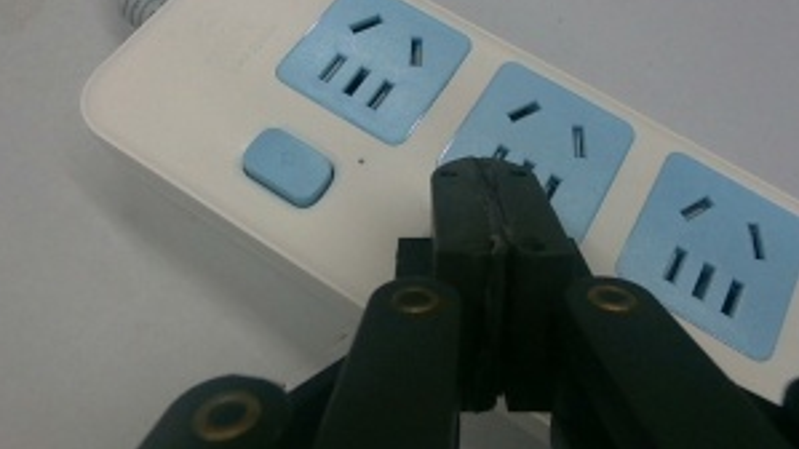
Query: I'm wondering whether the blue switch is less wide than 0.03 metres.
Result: yes
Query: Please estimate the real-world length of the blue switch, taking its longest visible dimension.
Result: 0.018 metres.
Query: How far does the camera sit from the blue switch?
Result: About 0.120 metres.
